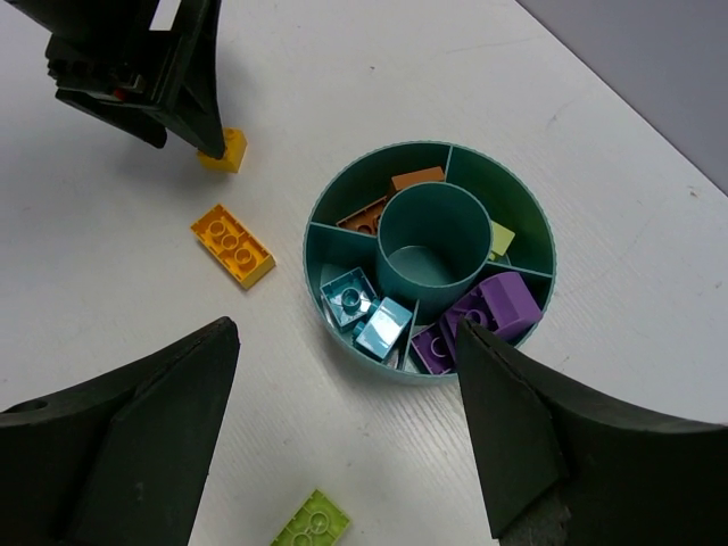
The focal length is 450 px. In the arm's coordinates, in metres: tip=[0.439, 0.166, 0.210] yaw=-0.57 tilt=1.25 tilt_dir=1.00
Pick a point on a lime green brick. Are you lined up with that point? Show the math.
Lime green brick: pixel (309, 521)
Where the gripper would land if it went straight down: (351, 393)
Gap right in the picture ~ -0.025 m
Gap up in the picture ~ -0.083 m
Picture right, in the arm's axes = (cos(yaw), sin(yaw)) = (cos(-0.57), sin(-0.57)) = (0.842, -0.540)
Picture up, in the arm's axes = (-sin(yaw), cos(yaw)) = (0.540, 0.842)
Move = gap right * picture right + gap up * picture up = -0.025 * (0.842, -0.540) + (-0.083) * (0.540, 0.842) = (-0.066, -0.056) m
Goal = tip + move = (0.439, 0.166) + (-0.066, -0.056) = (0.373, 0.110) m
Distance to move = sqrt((-0.066)**2 + (-0.056)**2) = 0.087 m
Lined up (within 0.02 m)? 0.087 >= 0.02, so no
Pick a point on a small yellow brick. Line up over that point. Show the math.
Small yellow brick: pixel (224, 150)
Where the gripper would land if it went straight down: (351, 393)
Gap right in the picture ~ -0.108 m
Gap up in the picture ~ 0.189 m
Picture right, in the arm's axes = (cos(yaw), sin(yaw)) = (cos(-0.57), sin(-0.57)) = (0.842, -0.540)
Picture up, in the arm's axes = (-sin(yaw), cos(yaw)) = (0.540, 0.842)
Move = gap right * picture right + gap up * picture up = -0.108 * (0.842, -0.540) + 0.189 * (0.540, 0.842) = (0.011, 0.217) m
Goal = tip + move = (0.439, 0.166) + (0.011, 0.217) = (0.450, 0.383) m
Distance to move = sqrt(0.011**2 + 0.217**2) = 0.217 m
Lined up to begin with (within 0.02 m)? 0.217 >= 0.02, so no
